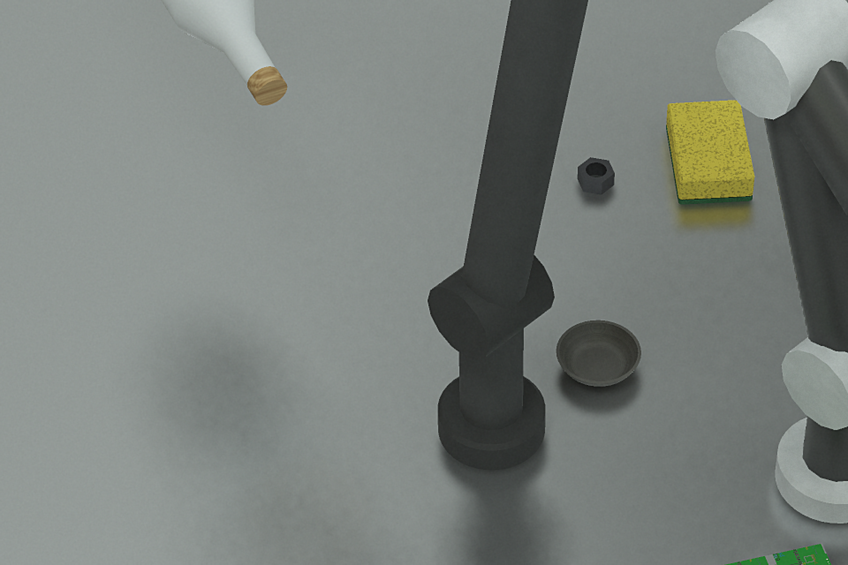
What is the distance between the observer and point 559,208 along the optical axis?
2563 mm

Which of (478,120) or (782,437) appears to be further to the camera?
(478,120)

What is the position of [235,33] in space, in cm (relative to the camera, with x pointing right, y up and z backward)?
(-16.3, 21.5, -226.6)

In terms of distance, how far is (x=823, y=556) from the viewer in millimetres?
2235

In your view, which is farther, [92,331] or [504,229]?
[92,331]

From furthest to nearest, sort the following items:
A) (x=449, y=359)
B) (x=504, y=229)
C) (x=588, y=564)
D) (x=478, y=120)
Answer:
(x=478, y=120) > (x=449, y=359) > (x=588, y=564) > (x=504, y=229)

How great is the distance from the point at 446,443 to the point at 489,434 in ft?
0.14

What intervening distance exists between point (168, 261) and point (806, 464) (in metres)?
0.65

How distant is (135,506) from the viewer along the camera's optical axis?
2323 millimetres

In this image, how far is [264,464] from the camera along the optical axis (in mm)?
2352

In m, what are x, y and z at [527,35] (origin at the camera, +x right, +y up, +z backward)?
(0.076, 0.182, -1.936)

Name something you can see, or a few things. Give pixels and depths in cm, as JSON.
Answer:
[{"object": "nut", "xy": [599, 169], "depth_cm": 258.7}, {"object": "sponge", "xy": [709, 152], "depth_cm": 256.4}]

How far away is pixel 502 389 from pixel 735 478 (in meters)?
0.23

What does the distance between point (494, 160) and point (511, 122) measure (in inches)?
2.22

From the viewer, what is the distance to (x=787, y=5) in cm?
202.7

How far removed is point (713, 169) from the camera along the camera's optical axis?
2.55 metres

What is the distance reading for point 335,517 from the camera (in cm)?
230.9

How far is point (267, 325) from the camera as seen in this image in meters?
2.47
